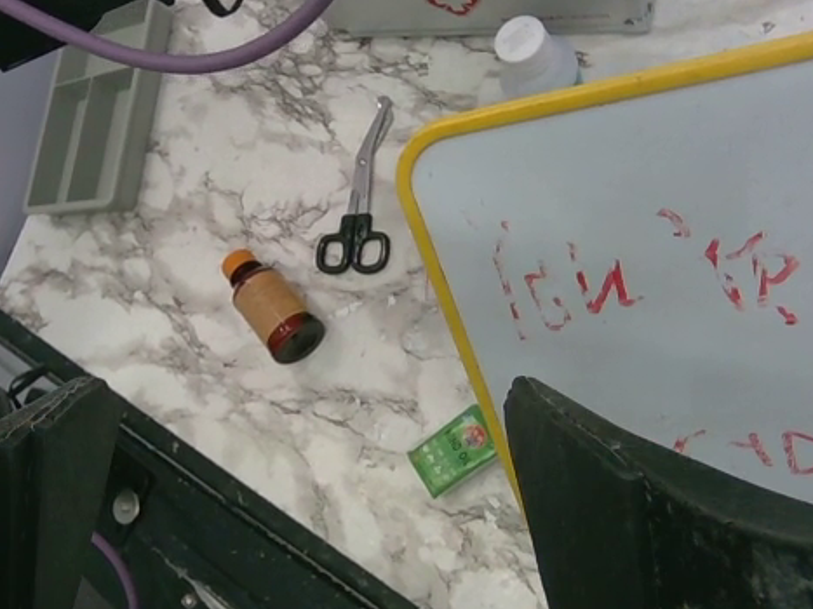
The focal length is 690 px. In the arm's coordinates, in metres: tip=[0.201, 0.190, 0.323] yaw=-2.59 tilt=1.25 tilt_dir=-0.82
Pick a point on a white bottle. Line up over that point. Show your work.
White bottle: pixel (538, 63)
Spot straight below the gripper: (600, 475)
Offset right in the picture ~ 0.015 m, after correcting for the viewing angle (in raw pixels, the point is left of the landing spot)
Offset up in the picture ~ 0.220 m
Picture right, in the arm's axes = (cos(yaw), sin(yaw)) = (cos(-2.59), sin(-2.59)) = (-0.852, -0.524)
Picture up, in the arm's axes = (-sin(yaw), cos(yaw)) = (0.524, -0.852)
Move = offset right * picture right + offset up * picture up = 0.015 * (-0.852, -0.524) + 0.220 * (0.524, -0.852) = (0.103, -0.195) m
New position = tip + move = (0.201, 0.190) + (0.103, -0.195) = (0.304, -0.005) m
Length of the move = sqrt(0.103**2 + (-0.195)**2) = 0.221 m
Already lined up (within 0.02 m)? 0.221 >= 0.02, so no
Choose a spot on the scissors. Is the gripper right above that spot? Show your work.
Scissors: pixel (340, 251)
Spot straight below the gripper: (600, 475)
Offset right in the picture ~ -0.171 m
Offset up in the picture ~ 0.180 m
Picture right, in the arm's axes = (cos(yaw), sin(yaw)) = (cos(-2.59), sin(-2.59)) = (-0.852, -0.524)
Picture up, in the arm's axes = (-sin(yaw), cos(yaw)) = (0.524, -0.852)
Move = offset right * picture right + offset up * picture up = -0.171 * (-0.852, -0.524) + 0.180 * (0.524, -0.852) = (0.240, -0.064) m
New position = tip + move = (0.201, 0.190) + (0.240, -0.064) = (0.441, 0.126) m
Length of the move = sqrt(0.240**2 + (-0.064)**2) = 0.248 m
Lined up (within 0.02 m)? 0.248 >= 0.02, so no
